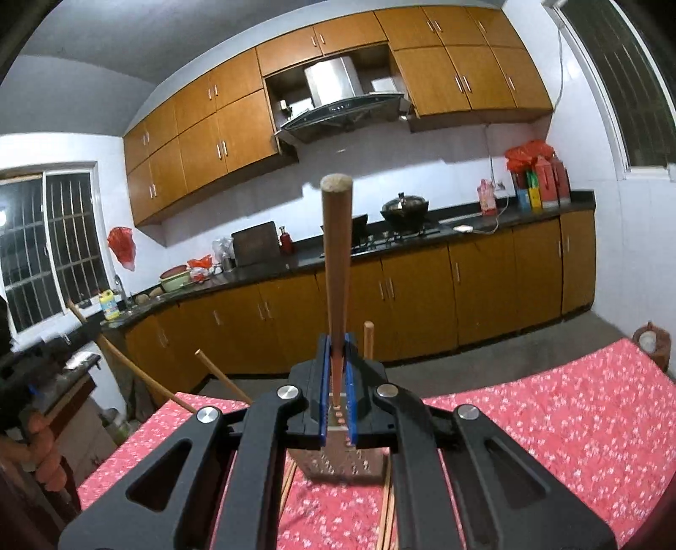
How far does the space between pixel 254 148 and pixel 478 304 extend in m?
1.727

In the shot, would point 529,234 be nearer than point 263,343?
Yes

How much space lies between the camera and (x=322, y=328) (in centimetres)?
156.5

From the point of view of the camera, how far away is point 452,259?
4.350 ft

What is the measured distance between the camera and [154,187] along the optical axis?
175.9 centimetres

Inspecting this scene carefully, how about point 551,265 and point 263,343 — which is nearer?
point 551,265

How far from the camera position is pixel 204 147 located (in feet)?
5.236

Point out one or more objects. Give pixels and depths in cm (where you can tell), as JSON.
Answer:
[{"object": "dark counter", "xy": [423, 240], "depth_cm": 133.2}, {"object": "red floral tablecloth", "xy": [549, 414]}, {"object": "perforated beige utensil holder", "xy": [342, 456], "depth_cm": 28.2}]

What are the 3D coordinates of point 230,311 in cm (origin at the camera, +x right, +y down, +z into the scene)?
(-72.0, 24.7, 164.8)

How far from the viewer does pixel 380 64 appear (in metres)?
1.519

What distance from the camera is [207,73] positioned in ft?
4.648

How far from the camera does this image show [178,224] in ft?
7.303

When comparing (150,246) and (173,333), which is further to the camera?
(150,246)

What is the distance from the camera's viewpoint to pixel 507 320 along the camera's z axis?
1.358 m

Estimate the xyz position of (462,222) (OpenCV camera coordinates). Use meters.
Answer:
(0.797, -0.331, 1.505)

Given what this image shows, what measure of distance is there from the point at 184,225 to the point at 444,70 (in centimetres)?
256.4

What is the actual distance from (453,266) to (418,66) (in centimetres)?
131.0

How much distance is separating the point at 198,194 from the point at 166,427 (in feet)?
6.136
